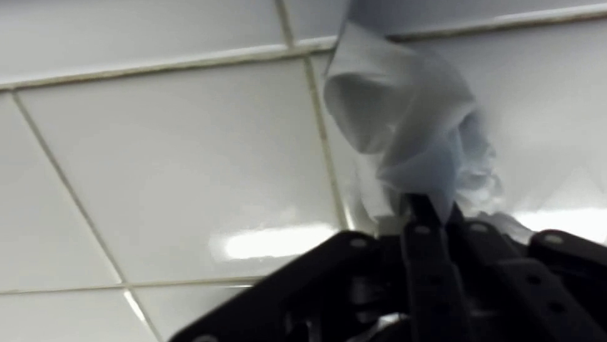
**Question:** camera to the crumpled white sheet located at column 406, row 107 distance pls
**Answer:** roughly 144 millimetres

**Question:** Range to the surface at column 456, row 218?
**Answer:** roughly 133 millimetres

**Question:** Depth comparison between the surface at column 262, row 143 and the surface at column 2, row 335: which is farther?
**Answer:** the surface at column 2, row 335

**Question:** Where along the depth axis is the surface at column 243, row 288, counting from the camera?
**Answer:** roughly 223 millimetres

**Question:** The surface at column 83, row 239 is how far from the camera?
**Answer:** roughly 219 millimetres

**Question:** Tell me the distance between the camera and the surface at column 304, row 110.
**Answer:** roughly 164 millimetres

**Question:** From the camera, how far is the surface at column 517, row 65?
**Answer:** roughly 142 millimetres

